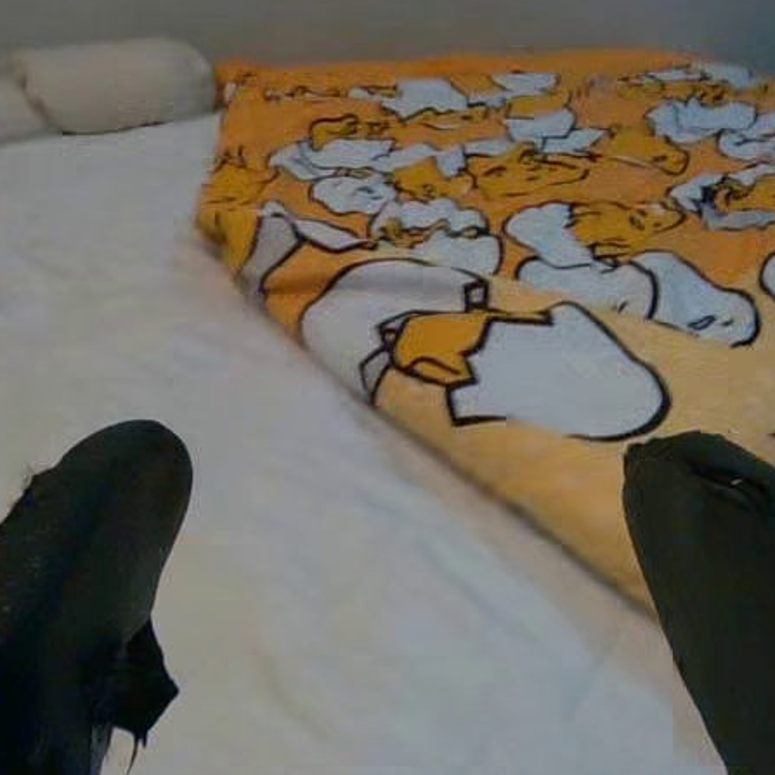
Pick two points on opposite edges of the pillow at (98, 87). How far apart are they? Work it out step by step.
True size ~ 25.1 cm
Endpoints: (27, 94), (213, 77)
Size in pixels = sqrt((213 - 27)**2 + (94 - 77)**2) = 187 px
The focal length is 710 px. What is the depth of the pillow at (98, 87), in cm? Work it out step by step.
Distance = focal length * true size / size in pixels = 710 * 25.1 / 187 = 95.3 cm
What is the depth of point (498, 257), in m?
0.576
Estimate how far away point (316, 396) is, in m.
0.457
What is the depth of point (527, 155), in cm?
78.4
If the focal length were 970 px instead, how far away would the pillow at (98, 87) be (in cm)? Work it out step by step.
Distance = focal length * true size / size in pixels = 970 * 25.1 / 187 = 130.2 cm
